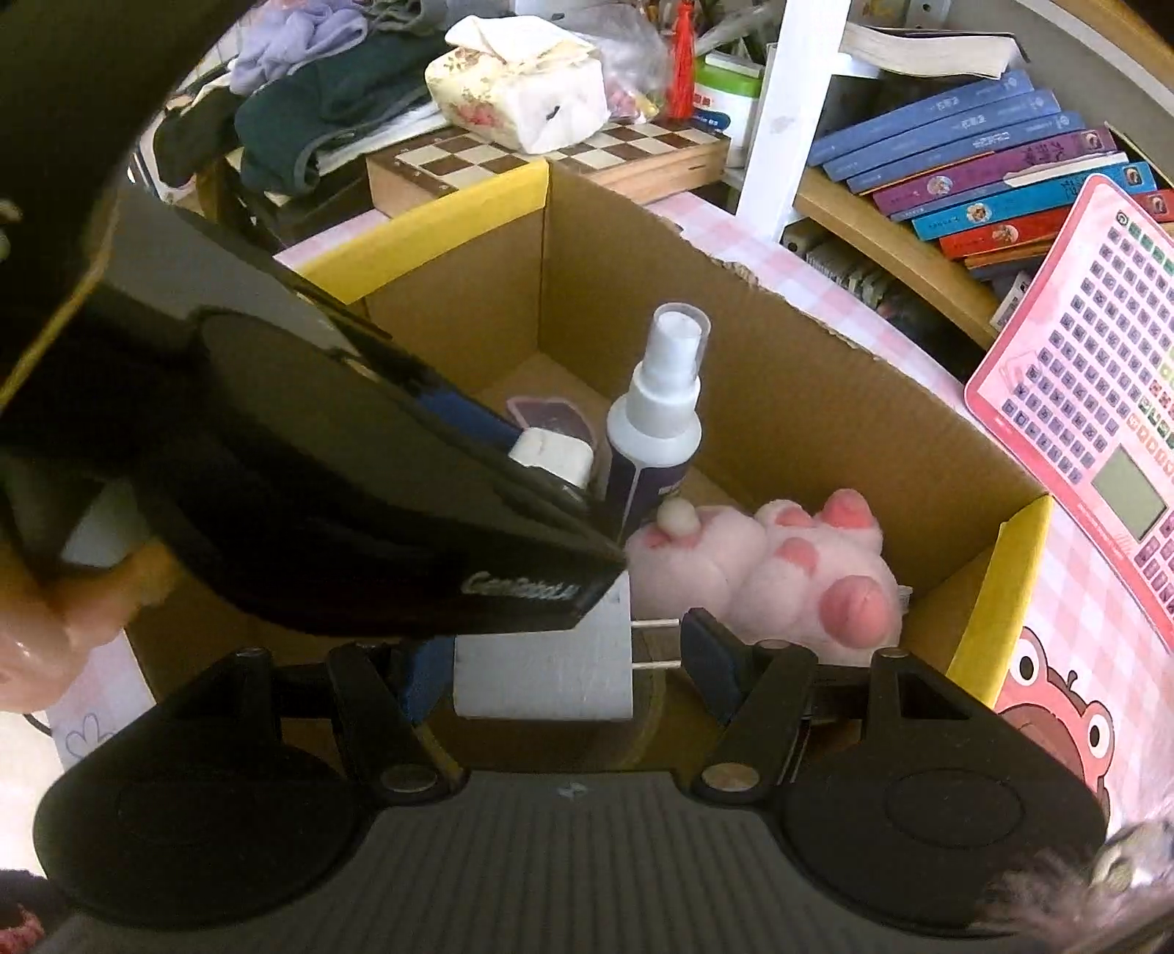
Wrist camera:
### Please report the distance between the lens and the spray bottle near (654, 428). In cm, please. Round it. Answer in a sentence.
Along the camera's viewing axis, the spray bottle near (654, 428) is 17 centimetres out.

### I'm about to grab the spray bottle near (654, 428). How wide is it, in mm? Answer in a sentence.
Measured across, the spray bottle near (654, 428) comes to 32 millimetres.

